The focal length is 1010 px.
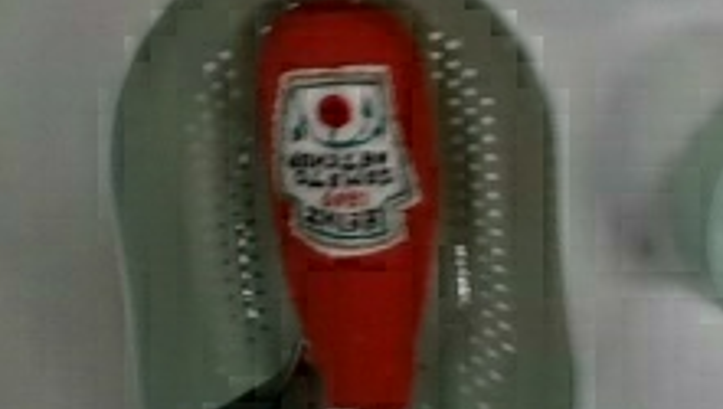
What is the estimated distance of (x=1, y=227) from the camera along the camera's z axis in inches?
15.97

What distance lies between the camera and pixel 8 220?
406 millimetres

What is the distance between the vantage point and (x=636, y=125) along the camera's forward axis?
0.408 metres

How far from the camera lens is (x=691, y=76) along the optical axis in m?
0.407

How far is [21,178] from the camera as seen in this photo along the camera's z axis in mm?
405

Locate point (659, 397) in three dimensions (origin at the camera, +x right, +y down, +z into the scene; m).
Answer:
(0.121, 0.079, 0.412)

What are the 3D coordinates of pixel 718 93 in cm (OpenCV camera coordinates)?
(14.4, -4.5, 40.8)

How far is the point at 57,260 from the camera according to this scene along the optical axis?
40.7 cm

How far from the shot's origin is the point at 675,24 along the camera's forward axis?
405 mm

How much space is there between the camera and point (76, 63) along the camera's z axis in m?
0.404
